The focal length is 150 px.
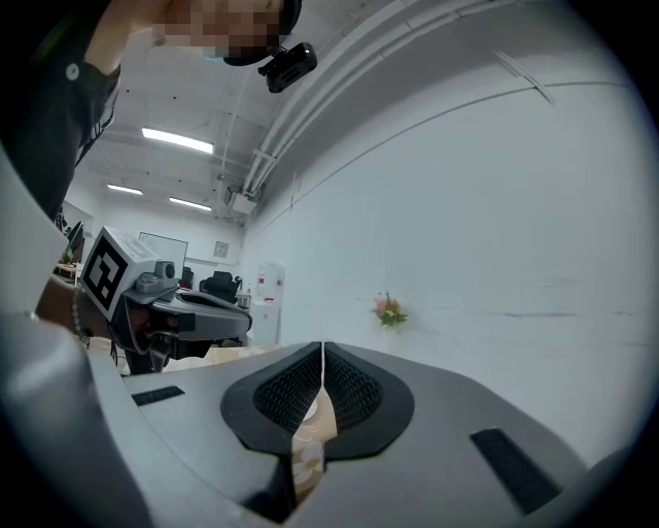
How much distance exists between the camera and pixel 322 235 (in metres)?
1.32

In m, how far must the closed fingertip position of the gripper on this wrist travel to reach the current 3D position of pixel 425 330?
0.69

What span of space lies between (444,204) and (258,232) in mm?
3336

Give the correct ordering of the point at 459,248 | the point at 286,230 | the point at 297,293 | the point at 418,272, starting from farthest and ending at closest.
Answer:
1. the point at 286,230
2. the point at 297,293
3. the point at 418,272
4. the point at 459,248

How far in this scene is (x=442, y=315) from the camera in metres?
0.55

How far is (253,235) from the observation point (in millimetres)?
3574

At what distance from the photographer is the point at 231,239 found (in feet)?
14.85

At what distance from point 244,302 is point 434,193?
11.557 ft

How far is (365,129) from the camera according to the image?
1122 mm

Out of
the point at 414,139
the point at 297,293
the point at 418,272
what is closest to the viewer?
the point at 418,272

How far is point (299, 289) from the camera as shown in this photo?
1.48 metres

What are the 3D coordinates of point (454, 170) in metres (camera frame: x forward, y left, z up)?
(0.563, -0.617, 0.454)

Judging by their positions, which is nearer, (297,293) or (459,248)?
(459,248)

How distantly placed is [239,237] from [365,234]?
194.83 inches

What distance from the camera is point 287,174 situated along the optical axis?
7.998 ft

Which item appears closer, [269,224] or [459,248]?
[459,248]

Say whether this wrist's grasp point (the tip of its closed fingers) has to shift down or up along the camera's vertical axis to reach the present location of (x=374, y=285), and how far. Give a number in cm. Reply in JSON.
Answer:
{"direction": "down", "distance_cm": 6.5}

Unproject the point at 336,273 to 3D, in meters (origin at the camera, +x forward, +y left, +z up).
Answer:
(1.110, -0.060, -0.071)

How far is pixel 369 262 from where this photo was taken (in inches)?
35.46

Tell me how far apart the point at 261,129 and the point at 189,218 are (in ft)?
11.70

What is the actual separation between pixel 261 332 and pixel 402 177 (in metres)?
1.92

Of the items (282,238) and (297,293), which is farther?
(282,238)

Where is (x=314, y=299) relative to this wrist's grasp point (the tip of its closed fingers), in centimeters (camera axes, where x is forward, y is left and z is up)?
(115.2, 10.3, -24.1)

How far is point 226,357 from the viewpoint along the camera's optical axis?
566 mm

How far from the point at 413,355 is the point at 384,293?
33.3 cm

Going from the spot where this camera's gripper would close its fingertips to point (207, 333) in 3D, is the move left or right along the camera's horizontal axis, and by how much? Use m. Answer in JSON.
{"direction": "left", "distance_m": 0.113}

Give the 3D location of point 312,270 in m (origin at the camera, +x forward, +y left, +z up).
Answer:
(1.353, 0.135, -0.059)
